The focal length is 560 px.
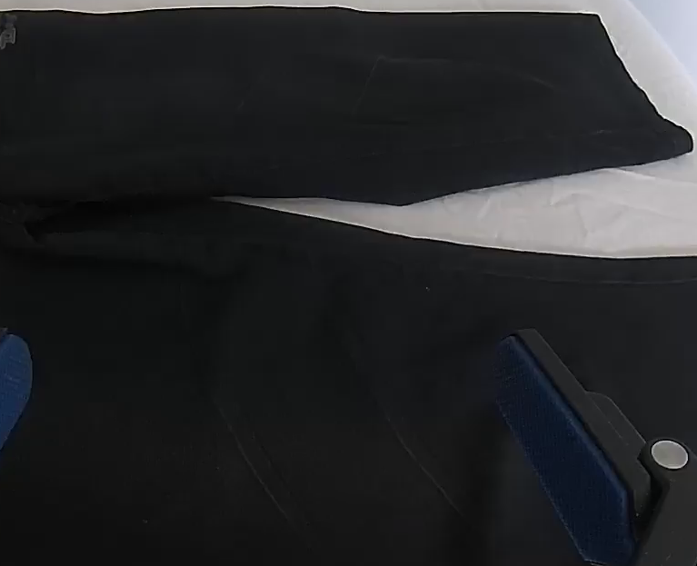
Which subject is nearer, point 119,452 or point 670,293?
point 119,452

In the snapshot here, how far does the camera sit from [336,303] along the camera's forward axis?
0.879 ft

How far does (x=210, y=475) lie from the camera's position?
0.711ft

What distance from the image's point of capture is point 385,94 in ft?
1.160

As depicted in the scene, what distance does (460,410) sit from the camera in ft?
0.820

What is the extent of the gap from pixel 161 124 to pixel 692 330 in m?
0.335

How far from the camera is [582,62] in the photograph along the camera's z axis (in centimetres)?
41.5

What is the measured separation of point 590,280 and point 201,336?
206mm

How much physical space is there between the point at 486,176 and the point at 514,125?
53mm

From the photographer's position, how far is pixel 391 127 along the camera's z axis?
0.335 m

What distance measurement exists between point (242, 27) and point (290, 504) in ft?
1.068

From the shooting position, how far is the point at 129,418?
223mm

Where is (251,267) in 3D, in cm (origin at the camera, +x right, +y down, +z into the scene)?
(-4.6, -0.7, 27.0)

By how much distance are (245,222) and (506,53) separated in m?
0.258

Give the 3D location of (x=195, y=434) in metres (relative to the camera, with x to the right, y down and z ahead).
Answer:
(-0.061, 0.064, 0.225)

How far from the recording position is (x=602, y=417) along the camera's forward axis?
0.299ft

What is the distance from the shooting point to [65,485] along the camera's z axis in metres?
0.200

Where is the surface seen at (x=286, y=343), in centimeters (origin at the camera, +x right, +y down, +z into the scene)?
(-2.7, 2.7, 25.3)

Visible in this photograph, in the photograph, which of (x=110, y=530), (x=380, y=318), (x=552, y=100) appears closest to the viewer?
(x=110, y=530)

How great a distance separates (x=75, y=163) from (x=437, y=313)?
0.207 meters

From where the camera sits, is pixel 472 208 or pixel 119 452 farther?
pixel 472 208

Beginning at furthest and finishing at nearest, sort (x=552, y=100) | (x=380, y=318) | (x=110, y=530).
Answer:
(x=552, y=100) > (x=380, y=318) > (x=110, y=530)

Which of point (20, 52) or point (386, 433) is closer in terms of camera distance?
point (386, 433)
